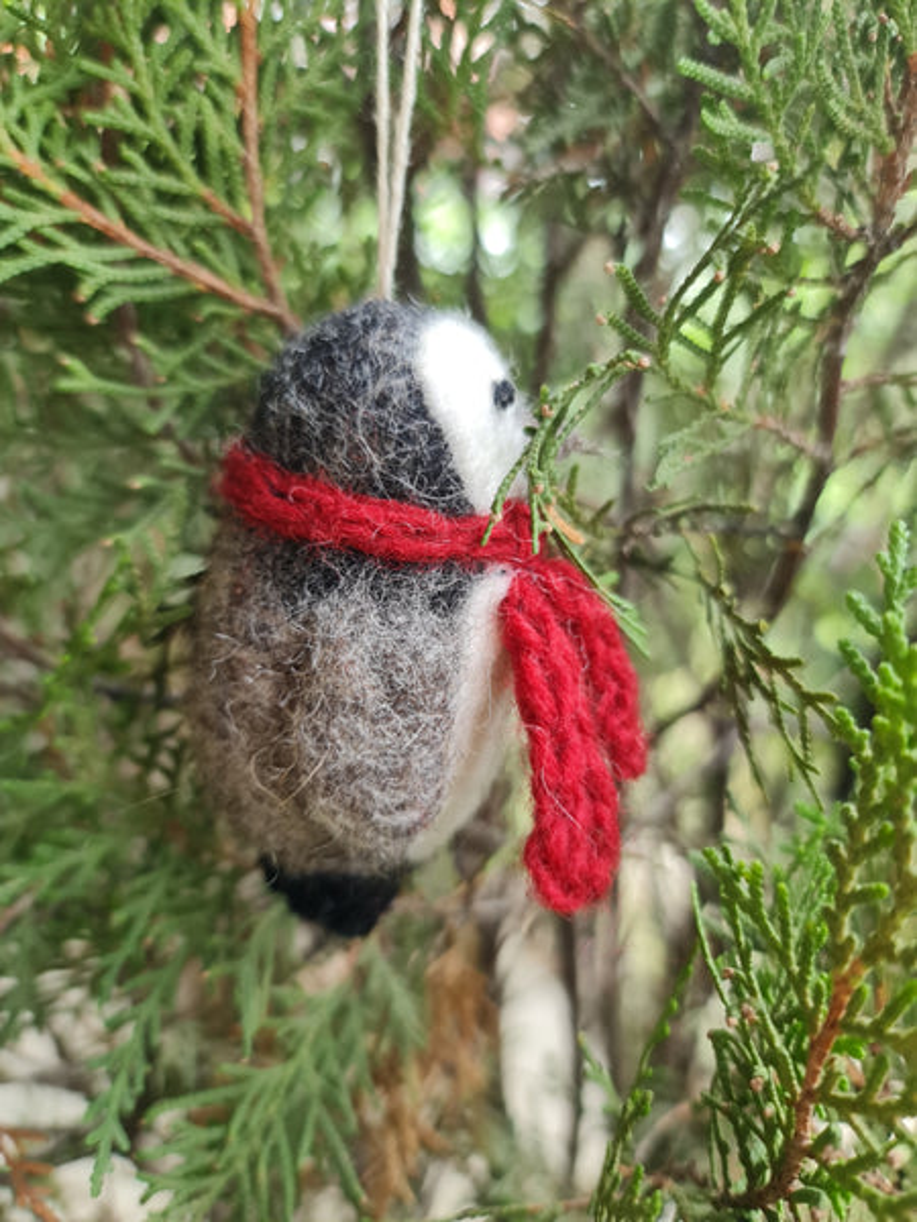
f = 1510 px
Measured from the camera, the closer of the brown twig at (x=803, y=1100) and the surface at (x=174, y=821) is the brown twig at (x=803, y=1100).
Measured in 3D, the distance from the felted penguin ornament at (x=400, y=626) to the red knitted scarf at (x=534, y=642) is 1.9 centimetres.
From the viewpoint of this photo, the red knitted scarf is 21.3 centimetres away.
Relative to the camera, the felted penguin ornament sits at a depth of 21.2 centimetres.
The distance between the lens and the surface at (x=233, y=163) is 23.9 centimetres.
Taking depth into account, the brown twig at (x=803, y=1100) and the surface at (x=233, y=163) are 16.3 centimetres apart.
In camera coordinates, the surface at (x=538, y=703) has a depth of 21.2 centimetres.
